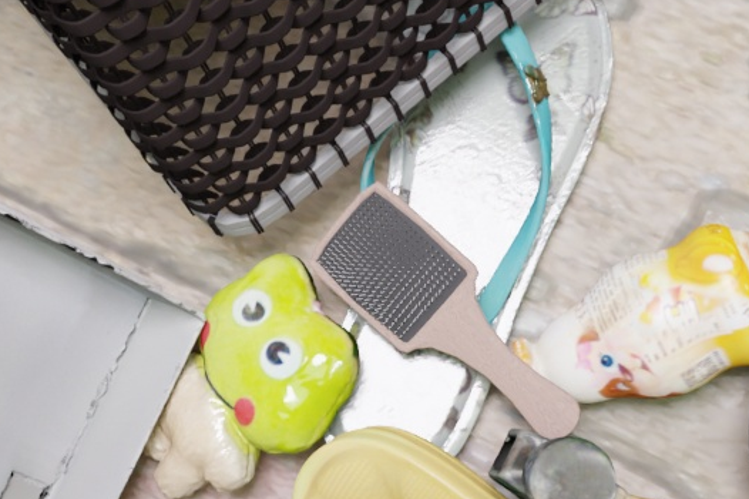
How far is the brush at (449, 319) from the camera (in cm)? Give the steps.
Edges: (338, 221), (573, 430)
Actual span across the line of sight ≈ 13.4 cm
Span in the image = √((573 - 338)² + (430 - 221)²) = 314 px
Focal length ≈ 1310 px
Depth = focal length · actual span / span in the image = 1310 · 13.4 / 314 = 55.9 cm
